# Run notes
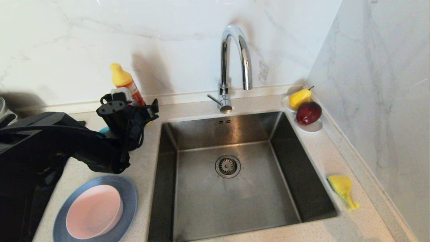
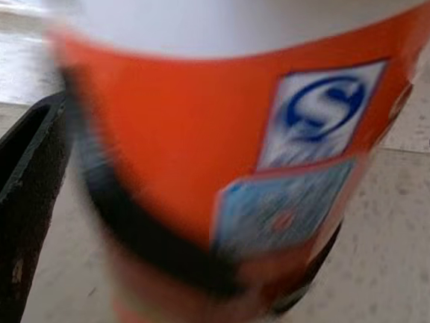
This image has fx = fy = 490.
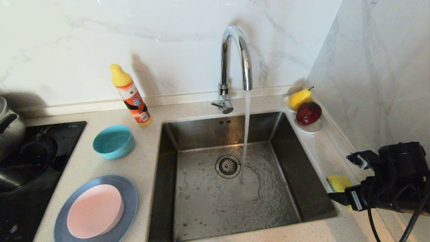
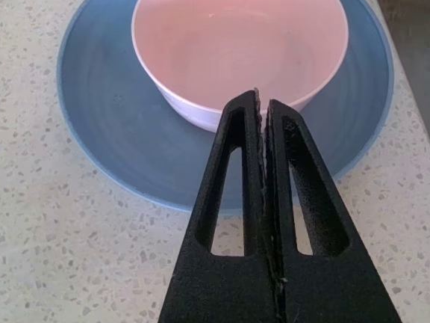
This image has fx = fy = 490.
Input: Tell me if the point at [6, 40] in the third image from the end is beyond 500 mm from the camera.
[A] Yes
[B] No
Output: B
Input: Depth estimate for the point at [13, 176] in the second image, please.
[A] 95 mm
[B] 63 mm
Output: A
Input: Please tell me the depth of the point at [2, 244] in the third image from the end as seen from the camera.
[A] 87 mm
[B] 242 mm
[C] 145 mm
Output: A
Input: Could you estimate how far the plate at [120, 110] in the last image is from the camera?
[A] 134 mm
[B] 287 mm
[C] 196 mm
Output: B
